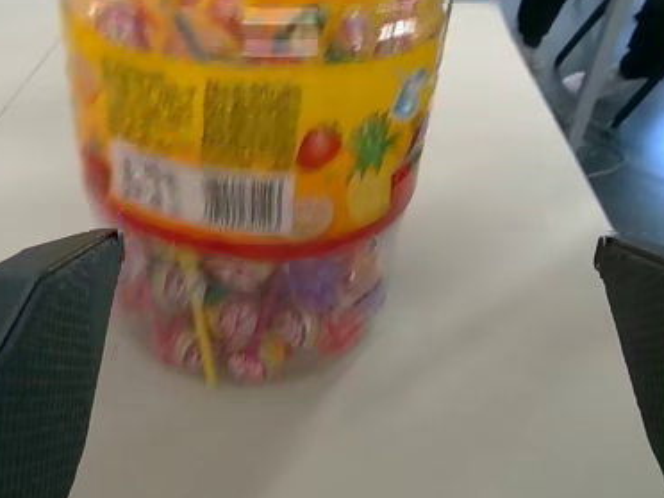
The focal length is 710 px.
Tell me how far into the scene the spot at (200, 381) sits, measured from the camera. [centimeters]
30.5 cm
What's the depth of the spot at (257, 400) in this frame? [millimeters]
302 mm
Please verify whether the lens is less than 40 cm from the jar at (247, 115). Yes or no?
yes
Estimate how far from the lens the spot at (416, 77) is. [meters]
0.221 m
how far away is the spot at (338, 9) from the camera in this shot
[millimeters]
189 mm
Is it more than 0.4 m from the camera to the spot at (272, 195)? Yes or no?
no
